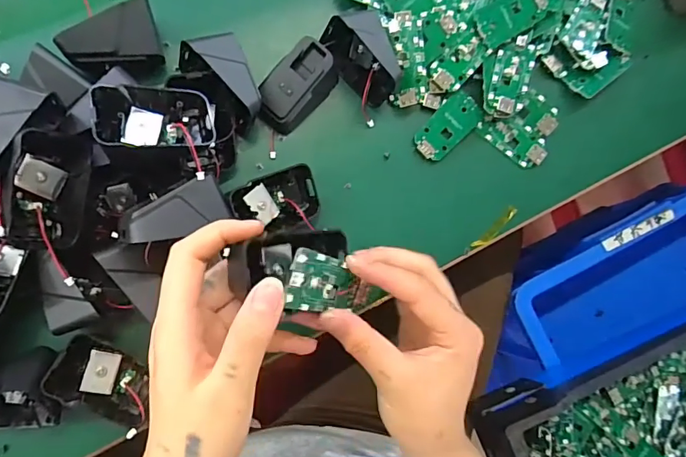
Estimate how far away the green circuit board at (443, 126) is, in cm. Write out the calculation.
Endpoints: (474, 99), (420, 154)
Actual size ~ 6.3 cm
Size in the image = sqrt((474 - 420)**2 + (154 - 99)**2) = 77 px
Focal length ~ 460 px
Distance = focal length * actual size / size in the image = 460 * 6.3 / 77 = 37.6 cm
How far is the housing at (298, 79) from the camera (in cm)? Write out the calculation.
Endpoints: (330, 51), (263, 120)
Actual size ~ 7.3 cm
Size in the image = sqrt((330 - 263)**2 + (120 - 51)**2) = 96 px
Distance = focal length * actual size / size in the image = 460 * 7.3 / 96 = 35.0 cm
